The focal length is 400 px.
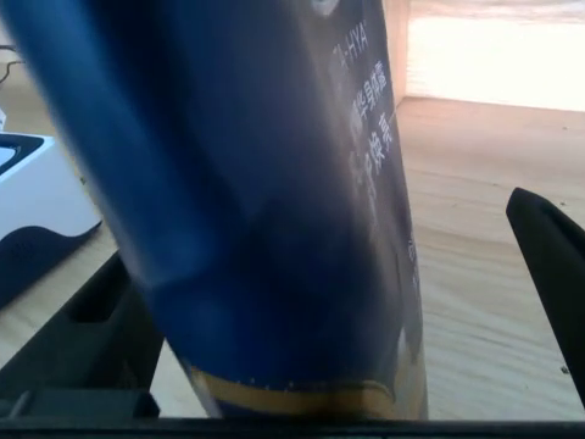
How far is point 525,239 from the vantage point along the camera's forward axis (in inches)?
4.15

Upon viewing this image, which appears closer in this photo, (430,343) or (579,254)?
(579,254)

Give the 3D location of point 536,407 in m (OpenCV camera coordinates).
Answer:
(0.100, 0.077, 0.155)

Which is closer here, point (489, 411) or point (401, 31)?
point (489, 411)

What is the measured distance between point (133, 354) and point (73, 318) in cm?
1.3

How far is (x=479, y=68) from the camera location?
338 millimetres

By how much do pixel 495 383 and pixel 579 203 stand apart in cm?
16.4

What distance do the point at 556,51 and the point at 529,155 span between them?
8.4cm

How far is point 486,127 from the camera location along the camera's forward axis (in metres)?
0.35

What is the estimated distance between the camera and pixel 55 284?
251mm

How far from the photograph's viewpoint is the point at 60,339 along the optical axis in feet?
0.25

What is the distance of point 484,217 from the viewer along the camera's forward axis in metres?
0.26

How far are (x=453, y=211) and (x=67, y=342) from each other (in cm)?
24.8

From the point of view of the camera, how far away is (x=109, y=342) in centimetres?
7.5

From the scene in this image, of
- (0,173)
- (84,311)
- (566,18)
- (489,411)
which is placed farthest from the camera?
(566,18)

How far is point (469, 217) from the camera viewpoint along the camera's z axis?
26.1cm

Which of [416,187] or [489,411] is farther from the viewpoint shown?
[416,187]

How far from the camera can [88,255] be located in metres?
0.27

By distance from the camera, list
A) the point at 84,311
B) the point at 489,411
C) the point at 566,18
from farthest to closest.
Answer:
the point at 566,18 → the point at 489,411 → the point at 84,311

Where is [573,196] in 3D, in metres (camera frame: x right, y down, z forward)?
(0.196, -0.016, 0.262)

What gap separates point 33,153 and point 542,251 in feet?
0.86

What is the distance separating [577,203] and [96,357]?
297mm

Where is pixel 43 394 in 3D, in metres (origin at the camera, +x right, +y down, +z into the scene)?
(-0.038, 0.027, 0.064)
